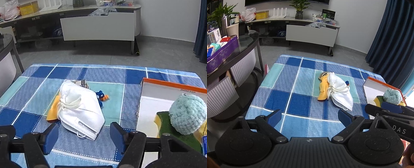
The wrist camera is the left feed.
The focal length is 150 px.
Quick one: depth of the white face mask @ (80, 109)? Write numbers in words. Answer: Ten inches
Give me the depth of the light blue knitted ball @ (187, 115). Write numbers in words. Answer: Seven inches
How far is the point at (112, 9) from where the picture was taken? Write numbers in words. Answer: Forty-two inches
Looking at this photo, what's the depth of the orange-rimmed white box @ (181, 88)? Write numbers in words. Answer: Twelve inches
